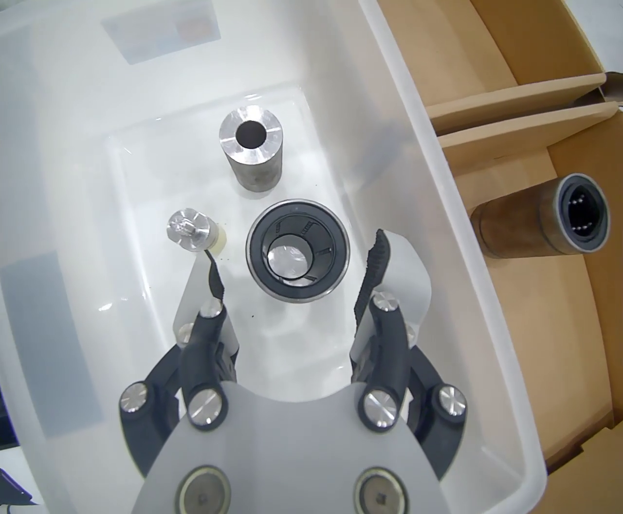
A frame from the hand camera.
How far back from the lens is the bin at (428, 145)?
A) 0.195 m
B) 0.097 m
B) 0.097 m
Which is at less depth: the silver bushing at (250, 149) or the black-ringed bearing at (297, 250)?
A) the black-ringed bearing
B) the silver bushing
B) the silver bushing
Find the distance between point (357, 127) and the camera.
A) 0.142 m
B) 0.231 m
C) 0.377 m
A) 0.142 m
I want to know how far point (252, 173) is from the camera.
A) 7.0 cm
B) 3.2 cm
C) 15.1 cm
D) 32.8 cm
C) 15.1 cm
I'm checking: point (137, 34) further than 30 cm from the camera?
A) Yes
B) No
B) No
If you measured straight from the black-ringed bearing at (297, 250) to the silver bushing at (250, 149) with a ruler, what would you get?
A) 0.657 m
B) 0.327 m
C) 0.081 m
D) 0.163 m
C) 0.081 m
